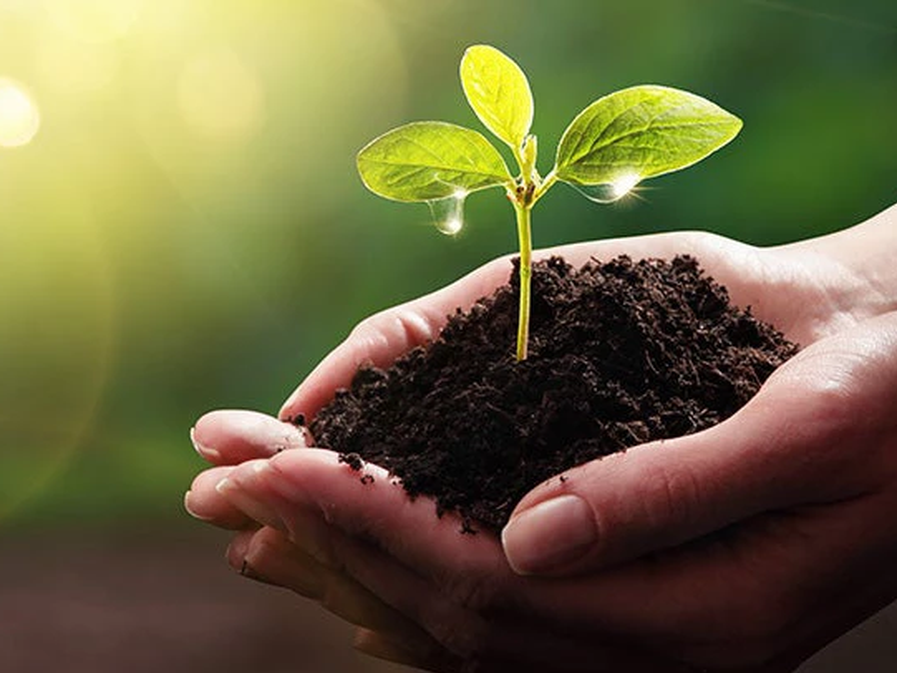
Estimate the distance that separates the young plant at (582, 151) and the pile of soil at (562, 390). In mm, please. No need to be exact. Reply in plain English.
About 51 millimetres apart.
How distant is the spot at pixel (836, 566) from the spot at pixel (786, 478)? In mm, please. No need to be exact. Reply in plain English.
I'd say 26 millimetres.
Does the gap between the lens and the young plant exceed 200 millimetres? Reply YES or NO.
YES.
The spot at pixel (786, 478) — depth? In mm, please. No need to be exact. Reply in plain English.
Approximately 319 millimetres.
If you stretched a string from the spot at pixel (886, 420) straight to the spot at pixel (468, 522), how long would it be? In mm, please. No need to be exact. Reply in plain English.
Looks like 82 millimetres.
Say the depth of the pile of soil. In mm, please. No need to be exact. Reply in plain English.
The camera is 355 millimetres from the pile of soil.
